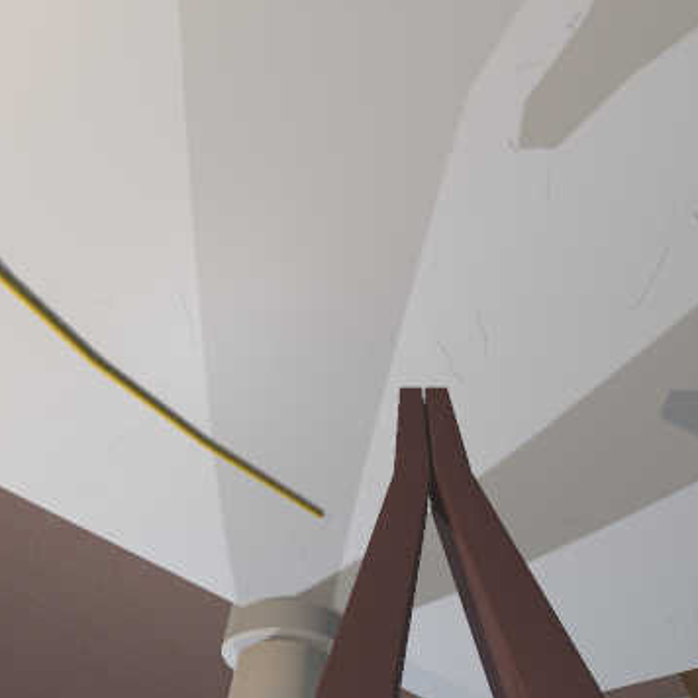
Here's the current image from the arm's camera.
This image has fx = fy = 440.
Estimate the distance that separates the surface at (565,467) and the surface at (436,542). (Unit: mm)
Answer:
about 100mm
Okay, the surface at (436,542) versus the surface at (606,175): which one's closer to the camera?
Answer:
the surface at (606,175)
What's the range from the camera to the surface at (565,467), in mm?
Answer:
about 243mm
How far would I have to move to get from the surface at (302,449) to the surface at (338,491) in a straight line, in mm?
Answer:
about 40mm
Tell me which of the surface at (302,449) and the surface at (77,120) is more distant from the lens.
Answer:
the surface at (302,449)
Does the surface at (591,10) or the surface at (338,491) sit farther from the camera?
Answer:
the surface at (338,491)
